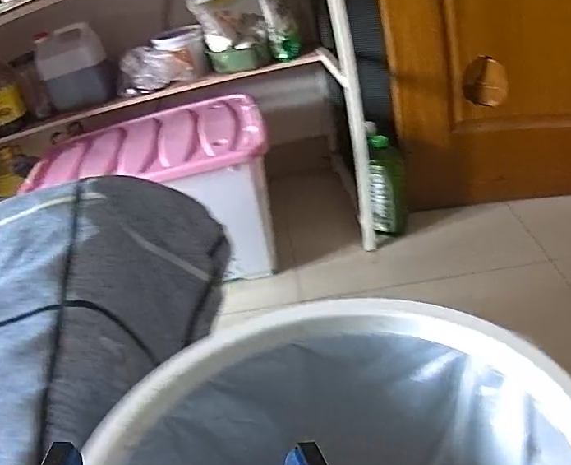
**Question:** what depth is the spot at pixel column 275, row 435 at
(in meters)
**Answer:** 0.269

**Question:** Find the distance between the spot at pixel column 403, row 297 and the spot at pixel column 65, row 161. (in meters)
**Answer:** 0.806

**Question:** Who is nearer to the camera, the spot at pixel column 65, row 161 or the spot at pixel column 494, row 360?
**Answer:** spot at pixel column 494, row 360

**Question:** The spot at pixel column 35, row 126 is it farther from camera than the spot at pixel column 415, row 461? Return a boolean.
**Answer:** True

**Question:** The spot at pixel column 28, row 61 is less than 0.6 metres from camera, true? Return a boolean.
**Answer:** False

